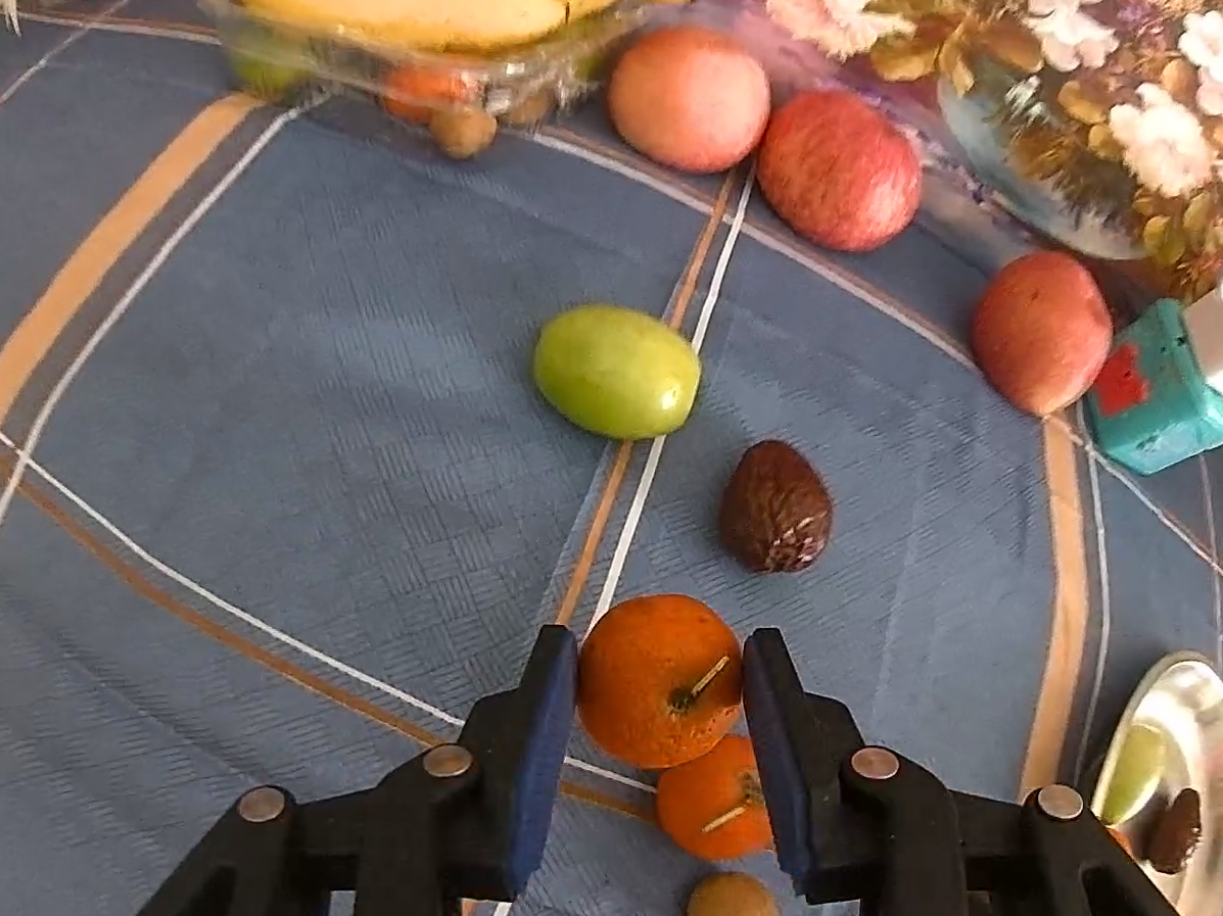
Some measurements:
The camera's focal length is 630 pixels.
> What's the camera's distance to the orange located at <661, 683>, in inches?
approx. 4.4 inches
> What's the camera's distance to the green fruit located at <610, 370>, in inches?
approx. 6.8 inches
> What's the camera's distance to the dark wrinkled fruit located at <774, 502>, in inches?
approx. 7.1 inches
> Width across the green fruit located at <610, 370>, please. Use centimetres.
approx. 4.9 centimetres
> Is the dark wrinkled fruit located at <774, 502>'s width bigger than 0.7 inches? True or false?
true
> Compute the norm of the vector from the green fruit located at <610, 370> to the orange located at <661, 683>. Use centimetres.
approx. 9.4 centimetres
